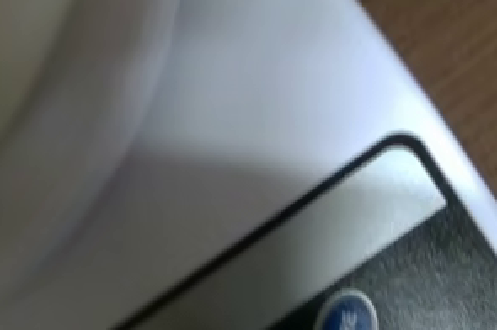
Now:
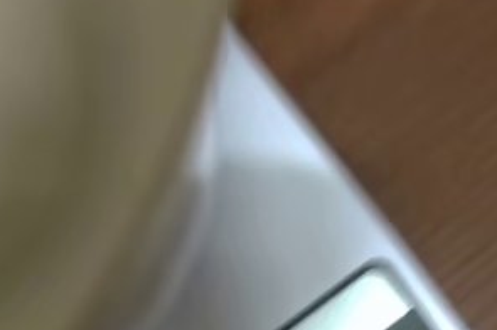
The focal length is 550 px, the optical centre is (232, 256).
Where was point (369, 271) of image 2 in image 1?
[390, 148]
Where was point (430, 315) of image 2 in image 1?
[470, 215]
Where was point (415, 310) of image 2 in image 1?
[450, 207]
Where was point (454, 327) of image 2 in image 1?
out of view
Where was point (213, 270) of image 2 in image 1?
[173, 142]
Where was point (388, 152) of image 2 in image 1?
[424, 1]
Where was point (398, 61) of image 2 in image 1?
out of view
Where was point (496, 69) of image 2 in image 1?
out of view
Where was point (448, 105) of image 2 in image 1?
out of view
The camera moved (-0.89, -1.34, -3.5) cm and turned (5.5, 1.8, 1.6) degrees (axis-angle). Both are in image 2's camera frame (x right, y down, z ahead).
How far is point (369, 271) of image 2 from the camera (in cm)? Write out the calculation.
In image 1: (390, 148)
Lens distortion: small
Without the rotation = (390, 148) rotated by (-5.5, -1.8, -1.6) degrees = (367, 199)
Shift in y = 199 - 271 = -72 px
Pixels from centre = 199 - 256 = -57 px
Depth = (focal length × move down - pixels from centre × move ahead) / shift = (550 × (-1.34) - (-57) × (-3.5)) / (-72) = (-737 - 199.5) / (-72) = -936.5 / (-72) = 13.0 cm
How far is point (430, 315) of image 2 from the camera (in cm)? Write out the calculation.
In image 1: (470, 215)
Lens distortion: small
Without the rotation = (470, 215) rotated by (-5.5, -1.8, -1.6) degrees = (449, 262)
Shift in y = 262 - 315 = -53 px
Pixels from centre = 262 - 256 = 6 px
Depth = (focal length × move down - pixels from centre × move ahead) / shift = (550 × (-1.34) - 6 × (-3.5)) / (-53) = (-737 - (-21)) / (-53) = -716 / (-53) = 13.5 cm
